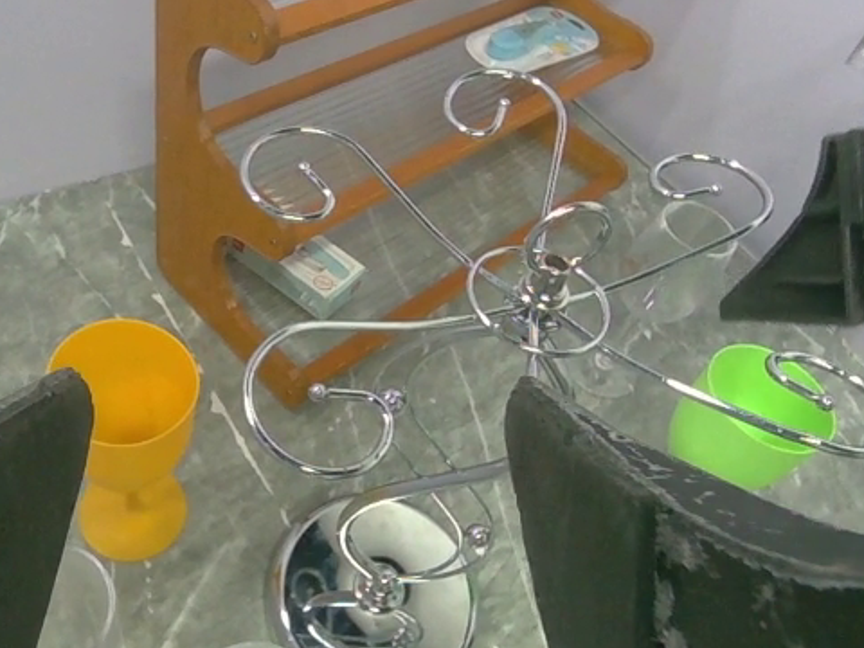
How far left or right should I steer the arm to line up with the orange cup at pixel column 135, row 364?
Left by 4.4 inches
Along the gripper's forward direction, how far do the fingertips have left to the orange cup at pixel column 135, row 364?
Approx. 7.2 inches
